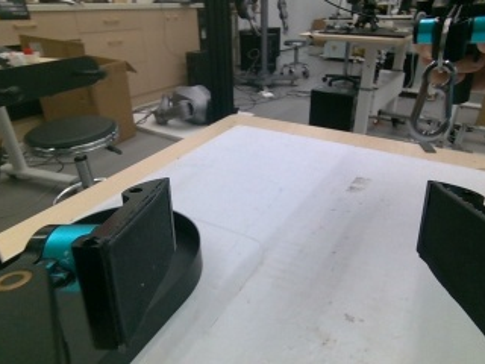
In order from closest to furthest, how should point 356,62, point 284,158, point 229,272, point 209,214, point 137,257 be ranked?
point 137,257, point 229,272, point 209,214, point 284,158, point 356,62

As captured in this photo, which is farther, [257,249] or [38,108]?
[38,108]

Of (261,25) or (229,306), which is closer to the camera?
(229,306)

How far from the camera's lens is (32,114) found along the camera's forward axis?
2325mm

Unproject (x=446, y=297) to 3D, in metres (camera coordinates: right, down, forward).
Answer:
(0.189, 0.108, 0.292)

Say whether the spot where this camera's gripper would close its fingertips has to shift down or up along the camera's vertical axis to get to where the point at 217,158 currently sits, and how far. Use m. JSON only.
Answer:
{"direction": "up", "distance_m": 0.047}

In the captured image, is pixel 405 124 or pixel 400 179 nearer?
pixel 400 179

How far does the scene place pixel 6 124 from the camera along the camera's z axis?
170.2 centimetres

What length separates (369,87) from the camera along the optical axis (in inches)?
76.67

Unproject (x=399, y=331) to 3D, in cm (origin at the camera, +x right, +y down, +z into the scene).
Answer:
(13.1, 12.5, 26.5)

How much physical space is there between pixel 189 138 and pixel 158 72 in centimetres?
261.9

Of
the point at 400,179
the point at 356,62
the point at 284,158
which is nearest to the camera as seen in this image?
the point at 400,179

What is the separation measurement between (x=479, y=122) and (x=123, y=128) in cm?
255.6

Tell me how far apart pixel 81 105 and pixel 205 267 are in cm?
205.4

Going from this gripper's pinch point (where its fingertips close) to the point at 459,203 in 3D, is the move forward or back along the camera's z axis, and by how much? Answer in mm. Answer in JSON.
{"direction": "back", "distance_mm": 35}

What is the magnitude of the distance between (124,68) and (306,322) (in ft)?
7.140

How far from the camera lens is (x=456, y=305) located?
28.3cm

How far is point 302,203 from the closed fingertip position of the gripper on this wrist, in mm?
330

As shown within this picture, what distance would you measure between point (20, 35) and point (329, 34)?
179.9 cm

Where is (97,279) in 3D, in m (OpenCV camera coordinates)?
(-0.027, 0.019, 0.064)

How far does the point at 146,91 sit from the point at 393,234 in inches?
116.81

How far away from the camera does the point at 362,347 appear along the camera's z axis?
254 millimetres

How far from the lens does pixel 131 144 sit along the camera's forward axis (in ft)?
7.529

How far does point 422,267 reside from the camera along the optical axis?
0.326 metres

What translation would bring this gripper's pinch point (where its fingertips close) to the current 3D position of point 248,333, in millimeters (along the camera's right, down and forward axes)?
(-12, 117, 159)

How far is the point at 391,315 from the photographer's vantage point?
27.8 centimetres

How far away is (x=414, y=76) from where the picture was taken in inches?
122.47
